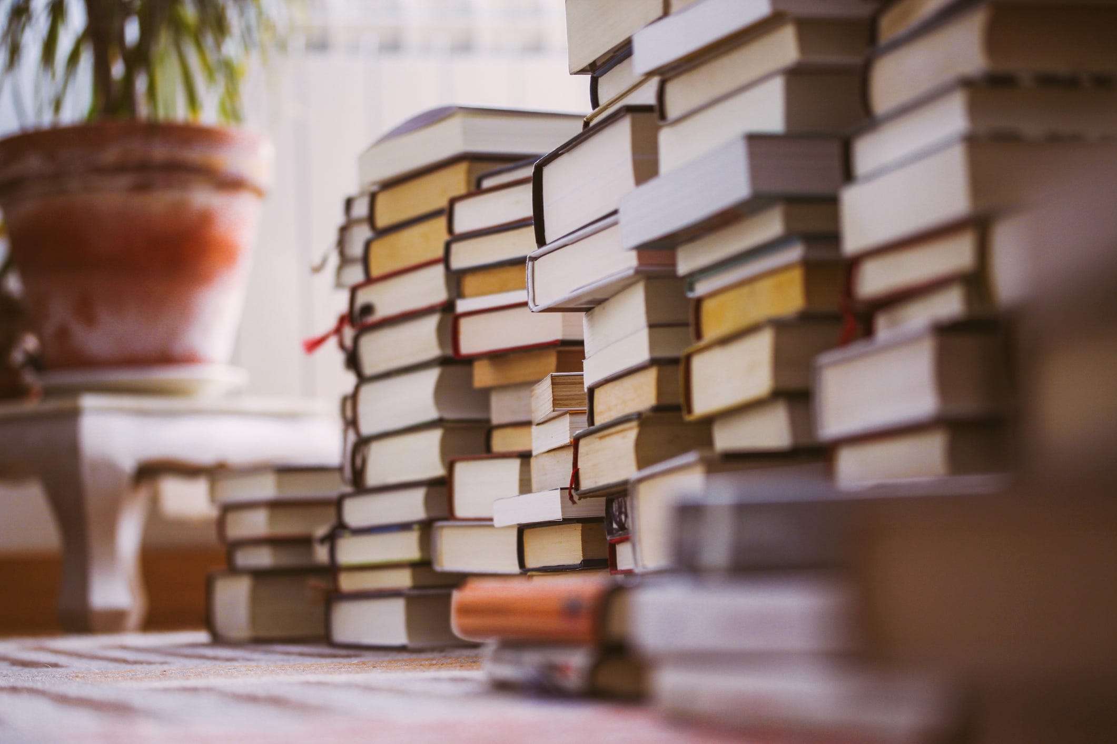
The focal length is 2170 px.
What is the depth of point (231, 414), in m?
2.253
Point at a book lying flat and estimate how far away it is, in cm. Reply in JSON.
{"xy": [463, 140], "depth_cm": 172.3}
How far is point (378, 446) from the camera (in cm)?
180.3
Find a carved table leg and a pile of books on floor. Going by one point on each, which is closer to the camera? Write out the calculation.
Carved table leg: at (97, 541), depth ≈ 221.4 cm
Pile of books on floor: at (436, 370), depth ≈ 173.0 cm
Depths: 173.0 < 221.4
Closer: pile of books on floor
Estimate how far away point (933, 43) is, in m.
1.197
